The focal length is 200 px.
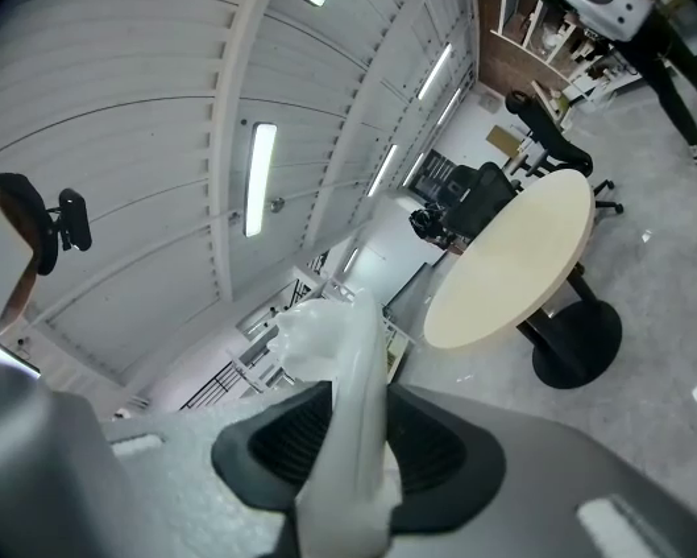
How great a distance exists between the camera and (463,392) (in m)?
1.18

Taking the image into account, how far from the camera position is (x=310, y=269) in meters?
3.47

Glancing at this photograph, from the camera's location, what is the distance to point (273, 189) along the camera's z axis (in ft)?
7.02

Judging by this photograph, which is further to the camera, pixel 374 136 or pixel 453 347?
pixel 374 136

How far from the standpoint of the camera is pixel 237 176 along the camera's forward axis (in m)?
1.65

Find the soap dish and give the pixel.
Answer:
[344,404]

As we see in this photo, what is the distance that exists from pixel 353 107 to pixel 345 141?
455mm

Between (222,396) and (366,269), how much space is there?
19.766 feet

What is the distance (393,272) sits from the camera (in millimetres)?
4966

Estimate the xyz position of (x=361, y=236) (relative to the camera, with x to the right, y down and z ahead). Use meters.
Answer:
(0.331, -1.078, 5.029)

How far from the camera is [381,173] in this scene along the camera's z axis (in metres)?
3.42

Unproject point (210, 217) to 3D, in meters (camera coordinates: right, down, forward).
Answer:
(-1.269, -0.573, 1.613)

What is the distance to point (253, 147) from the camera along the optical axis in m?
1.23

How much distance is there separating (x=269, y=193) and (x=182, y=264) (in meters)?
1.20

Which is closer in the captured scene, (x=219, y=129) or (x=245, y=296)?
(x=219, y=129)

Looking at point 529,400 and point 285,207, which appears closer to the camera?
point 529,400

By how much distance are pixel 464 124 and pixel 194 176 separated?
235.01 inches

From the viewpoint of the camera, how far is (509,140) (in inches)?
163.93
